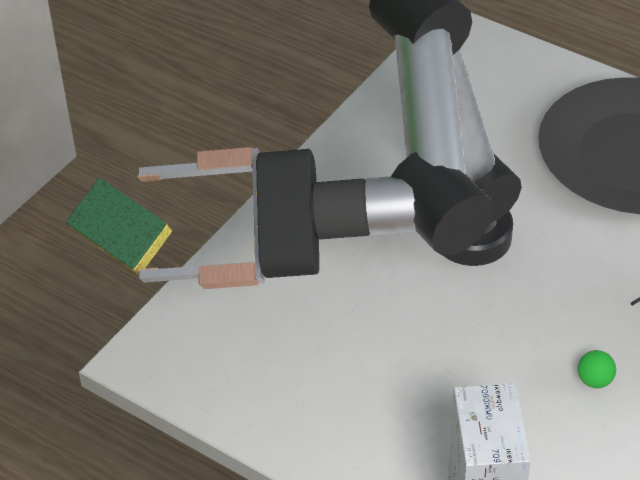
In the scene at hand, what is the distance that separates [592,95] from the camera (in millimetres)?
2079

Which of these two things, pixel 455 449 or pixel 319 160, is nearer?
pixel 455 449

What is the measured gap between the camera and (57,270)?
2.88 metres

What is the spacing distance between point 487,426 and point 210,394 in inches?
15.01

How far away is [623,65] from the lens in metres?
3.24

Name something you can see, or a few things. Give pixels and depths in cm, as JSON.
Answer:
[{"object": "ball", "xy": [596, 369], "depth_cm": 173.1}]

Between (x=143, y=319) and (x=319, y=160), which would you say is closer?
(x=143, y=319)

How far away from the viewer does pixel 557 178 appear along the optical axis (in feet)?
6.45

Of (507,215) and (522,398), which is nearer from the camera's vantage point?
(522,398)

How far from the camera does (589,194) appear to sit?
1.95 meters

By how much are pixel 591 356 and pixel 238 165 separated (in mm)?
465

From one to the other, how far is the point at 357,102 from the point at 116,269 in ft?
3.01

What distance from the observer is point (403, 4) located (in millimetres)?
1581

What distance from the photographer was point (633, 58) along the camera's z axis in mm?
3256

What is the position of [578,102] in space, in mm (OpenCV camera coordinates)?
(341, -181, 2070)

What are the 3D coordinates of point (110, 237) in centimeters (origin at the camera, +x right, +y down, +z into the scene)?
(-20.9, -0.2, 156.6)

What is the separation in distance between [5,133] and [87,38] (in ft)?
1.78

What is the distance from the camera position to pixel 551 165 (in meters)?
1.98
